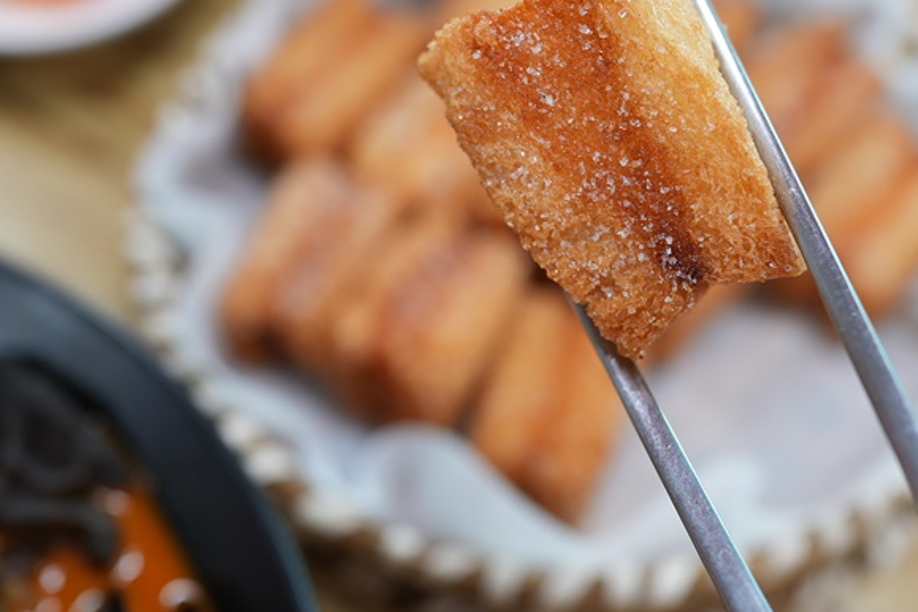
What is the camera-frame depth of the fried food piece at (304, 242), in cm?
30.1
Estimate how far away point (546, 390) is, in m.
0.267
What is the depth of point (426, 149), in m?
0.307
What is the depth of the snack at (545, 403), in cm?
28.1
